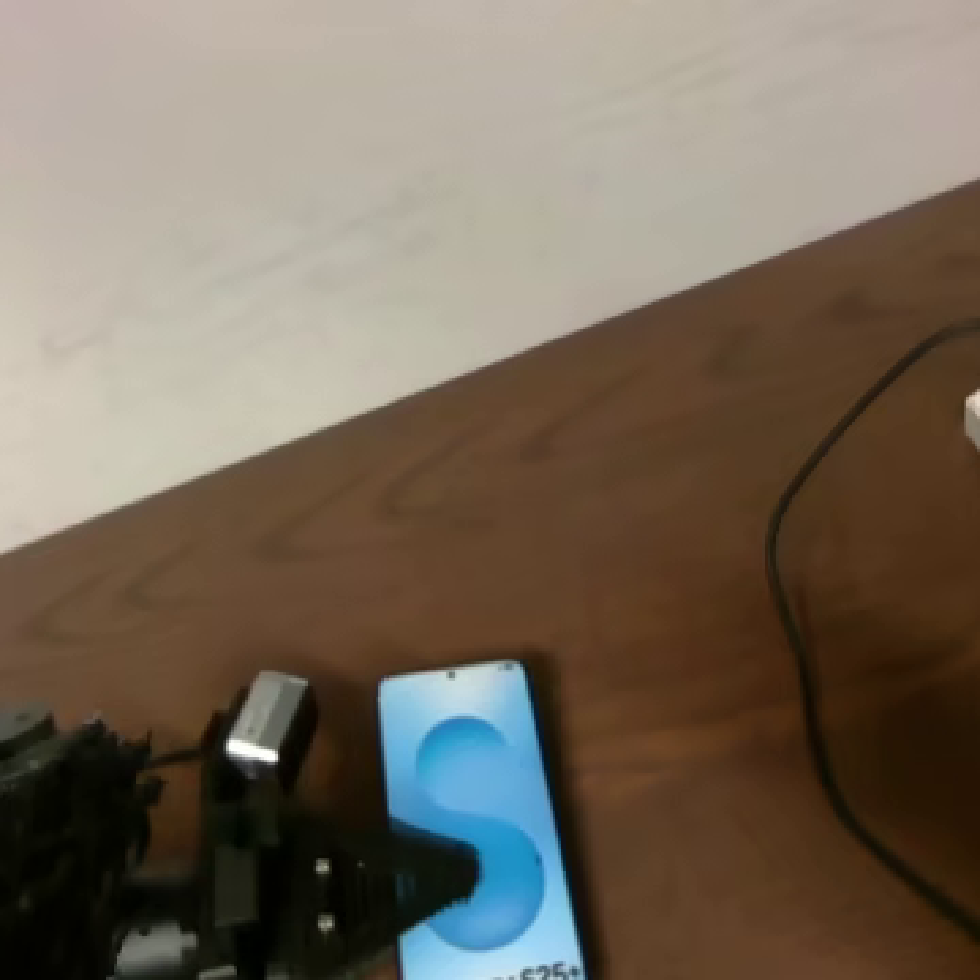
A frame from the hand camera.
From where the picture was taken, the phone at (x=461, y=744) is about 42 centimetres away.
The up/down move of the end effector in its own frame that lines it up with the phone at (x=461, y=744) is 21 centimetres down.
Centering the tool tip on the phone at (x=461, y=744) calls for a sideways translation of 4 centimetres left.
